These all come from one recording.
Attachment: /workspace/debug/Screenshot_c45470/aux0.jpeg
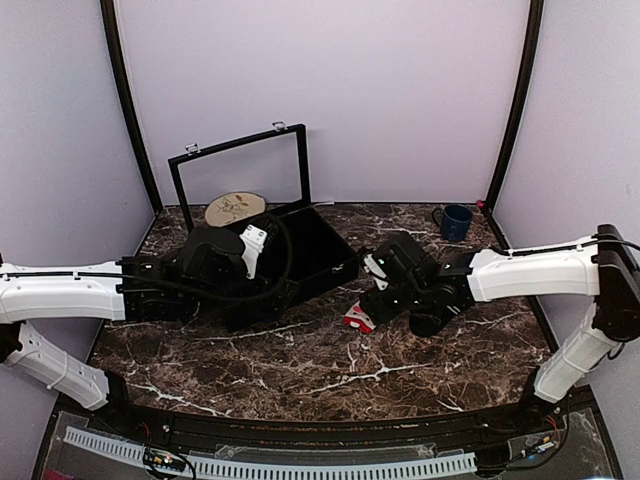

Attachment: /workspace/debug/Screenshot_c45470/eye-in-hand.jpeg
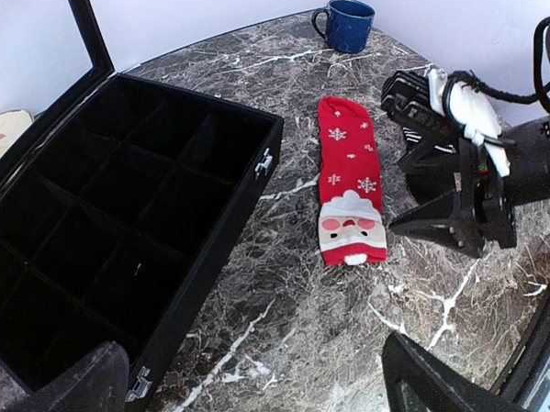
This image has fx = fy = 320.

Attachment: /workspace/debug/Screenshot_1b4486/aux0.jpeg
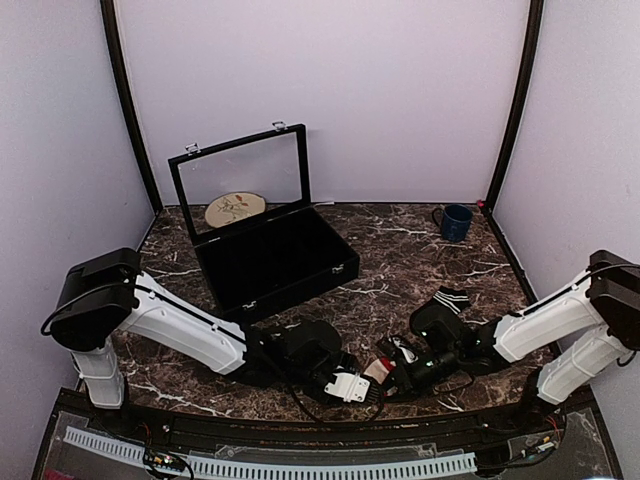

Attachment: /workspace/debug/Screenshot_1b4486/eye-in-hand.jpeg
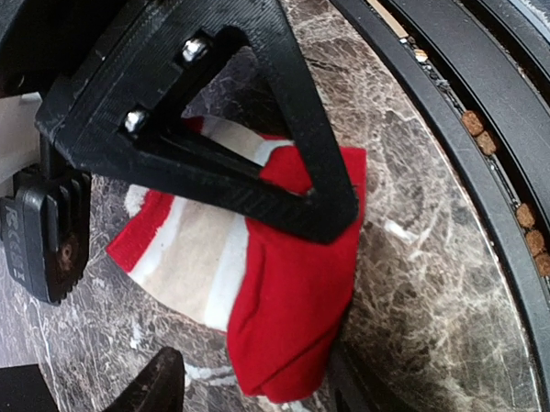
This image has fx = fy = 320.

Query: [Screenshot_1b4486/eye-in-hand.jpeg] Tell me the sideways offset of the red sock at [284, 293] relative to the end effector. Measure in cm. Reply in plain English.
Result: Measured sideways from the fingers, the position of the red sock at [284, 293] is 0.8 cm right.
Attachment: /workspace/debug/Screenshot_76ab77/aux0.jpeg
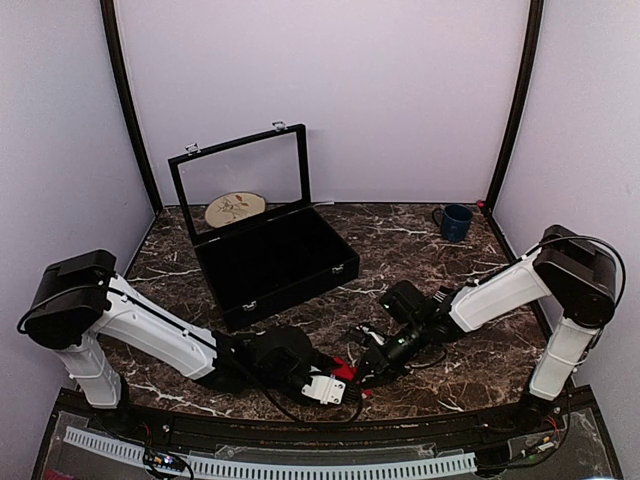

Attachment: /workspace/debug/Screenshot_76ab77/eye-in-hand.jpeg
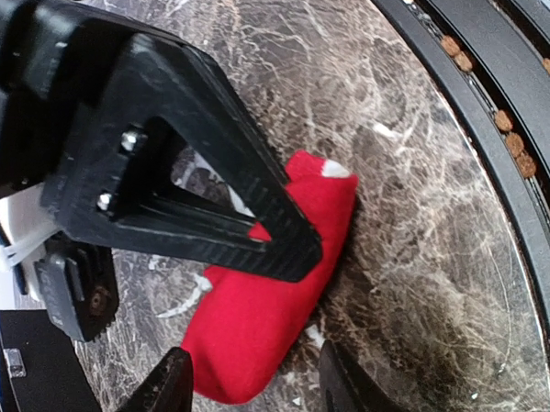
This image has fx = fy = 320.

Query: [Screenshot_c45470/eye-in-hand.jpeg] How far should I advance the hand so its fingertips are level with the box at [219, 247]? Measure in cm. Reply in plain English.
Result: Projected onto the approach axis, the distance from the fingertips to the box at [219, 247] comes to 16.8 cm.
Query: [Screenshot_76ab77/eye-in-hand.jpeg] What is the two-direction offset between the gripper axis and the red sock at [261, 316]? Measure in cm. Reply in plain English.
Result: For the TCP to aim directly at the red sock at [261, 316], the required in-plane correction is 0.2 cm right and 0.5 cm up.
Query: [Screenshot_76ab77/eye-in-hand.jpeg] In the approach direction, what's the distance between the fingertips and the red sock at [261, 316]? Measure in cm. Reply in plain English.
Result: Projected onto the approach axis, the distance from the fingertips to the red sock at [261, 316] comes to 1.5 cm.
